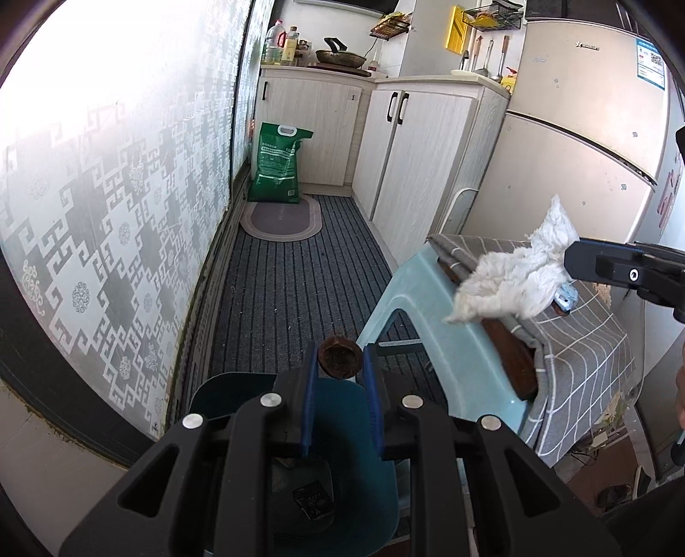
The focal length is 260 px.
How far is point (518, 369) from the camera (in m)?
0.15
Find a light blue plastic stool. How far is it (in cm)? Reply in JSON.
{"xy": [450, 356], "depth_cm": 22.4}
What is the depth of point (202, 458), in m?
0.06
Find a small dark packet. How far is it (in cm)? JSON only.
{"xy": [313, 499], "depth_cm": 35.7}
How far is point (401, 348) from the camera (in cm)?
53.4
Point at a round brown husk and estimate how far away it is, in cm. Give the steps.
Location: (338, 362)
Endpoints: (340, 336), (340, 379)
Apparent size = 379 − 336 = 43 px
Physical size ≈ 2.0 cm
Distance from the camera = focal length × physical size ÷ apparent size = 260 × 2.0 ÷ 43 = 12.1 cm
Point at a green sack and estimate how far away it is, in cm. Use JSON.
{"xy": [278, 163], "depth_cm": 119.3}
